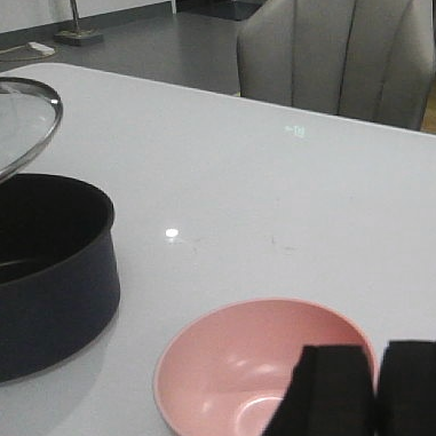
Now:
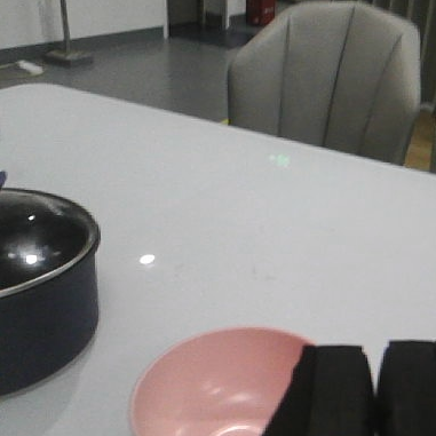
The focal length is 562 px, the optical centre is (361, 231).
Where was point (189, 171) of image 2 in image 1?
[203, 144]
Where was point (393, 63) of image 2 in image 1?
[406, 25]
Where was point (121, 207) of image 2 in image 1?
[138, 184]
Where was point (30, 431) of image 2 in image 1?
[58, 409]
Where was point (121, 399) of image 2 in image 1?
[147, 375]
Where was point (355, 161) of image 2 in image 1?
[371, 128]
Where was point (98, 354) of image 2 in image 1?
[123, 330]
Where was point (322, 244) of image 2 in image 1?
[341, 213]
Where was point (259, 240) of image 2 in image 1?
[277, 212]
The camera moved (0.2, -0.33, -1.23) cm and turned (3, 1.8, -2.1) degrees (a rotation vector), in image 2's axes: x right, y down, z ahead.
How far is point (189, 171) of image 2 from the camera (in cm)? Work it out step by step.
In image 1: (203, 144)
Lens distortion: small
With the camera's turn undone = (203, 144) rotated by (-3, -1.8, 2.1) degrees = (188, 167)
Parallax in y = 167 - 171 = -4 px, too small to triangulate
Depth by eye ≈ 80.6 cm
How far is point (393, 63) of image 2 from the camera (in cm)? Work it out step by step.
In image 1: (406, 25)
Lens distortion: small
With the camera's turn undone = (406, 25) rotated by (-3, -1.8, 2.1) degrees = (394, 60)
Parallax in y = 60 - 63 = -3 px, too small to triangulate
Depth by eye ≈ 130.6 cm
